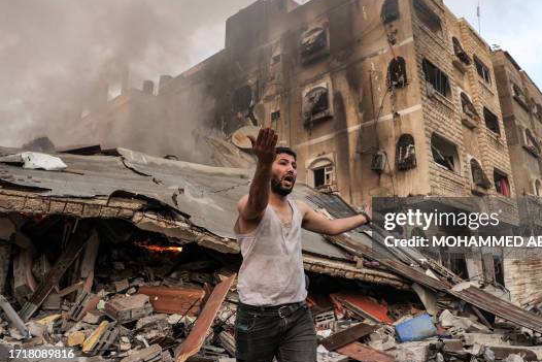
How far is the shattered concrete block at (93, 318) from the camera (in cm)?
441.8
